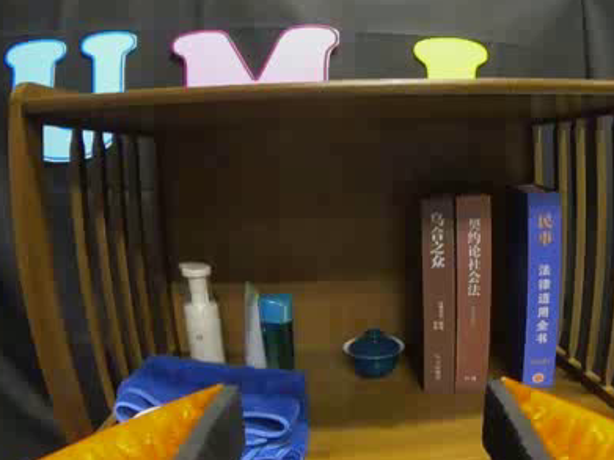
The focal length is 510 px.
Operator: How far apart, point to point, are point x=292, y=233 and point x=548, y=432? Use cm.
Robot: 60.5cm.
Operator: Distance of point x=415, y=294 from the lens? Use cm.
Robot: 71.4cm.
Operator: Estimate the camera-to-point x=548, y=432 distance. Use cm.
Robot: 11.1cm.
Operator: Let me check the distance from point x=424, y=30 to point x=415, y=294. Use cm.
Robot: 65.5cm.
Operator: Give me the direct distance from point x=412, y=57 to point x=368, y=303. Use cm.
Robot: 61.3cm.
